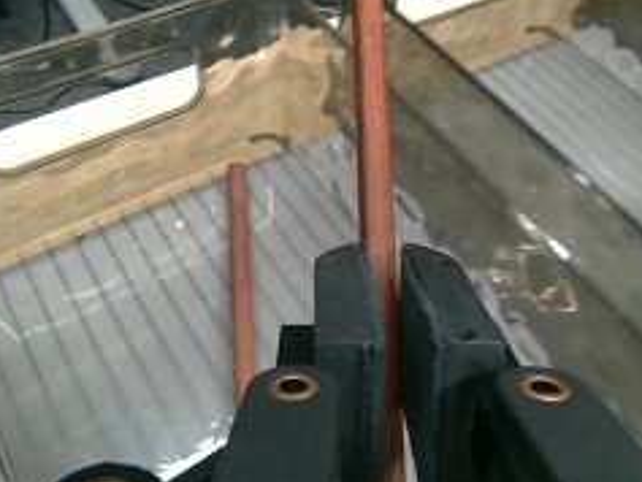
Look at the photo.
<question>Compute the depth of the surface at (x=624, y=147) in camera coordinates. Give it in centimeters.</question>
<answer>28.3 cm.</answer>
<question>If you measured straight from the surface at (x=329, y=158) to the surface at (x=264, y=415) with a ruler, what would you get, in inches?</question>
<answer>7.3 in.</answer>
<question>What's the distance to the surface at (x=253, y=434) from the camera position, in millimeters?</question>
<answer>63 mm.</answer>
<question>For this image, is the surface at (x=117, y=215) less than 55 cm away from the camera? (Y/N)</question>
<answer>Y.</answer>
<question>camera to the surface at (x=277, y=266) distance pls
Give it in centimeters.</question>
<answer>23.2 cm.</answer>
